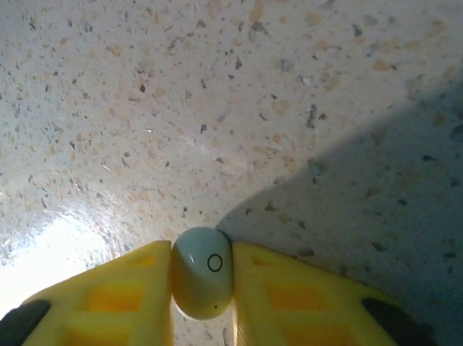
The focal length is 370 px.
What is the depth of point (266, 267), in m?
0.076
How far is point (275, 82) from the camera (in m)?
0.079
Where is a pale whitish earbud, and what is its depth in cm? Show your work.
Location: (201, 269)
Edge pixels: (202, 227), (202, 319)
Size in the image = 319 - 227 = 92 px
True size ≈ 2.1 cm
Depth = focal length × true size / size in the image = 370 × 2.1 / 92 = 8.4 cm
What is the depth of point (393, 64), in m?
0.065
